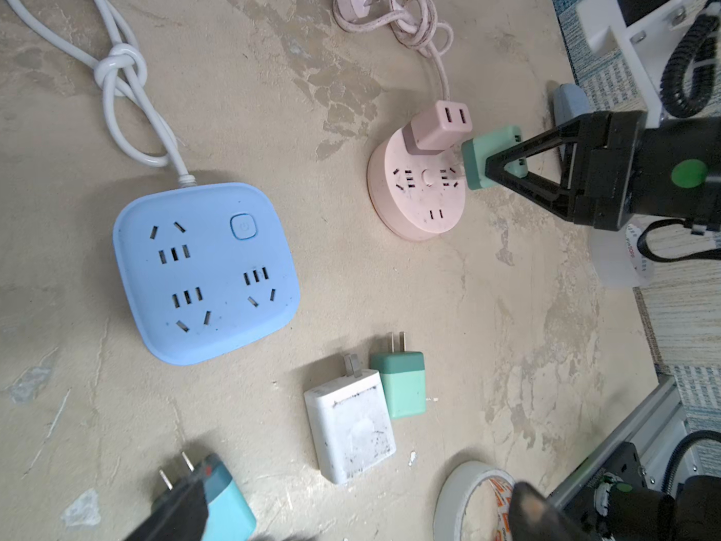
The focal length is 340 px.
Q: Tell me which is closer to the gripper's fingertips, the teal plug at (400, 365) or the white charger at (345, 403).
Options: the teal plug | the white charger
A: the white charger
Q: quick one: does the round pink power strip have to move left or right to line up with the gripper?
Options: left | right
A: left
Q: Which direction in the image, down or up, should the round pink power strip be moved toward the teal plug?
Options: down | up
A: down
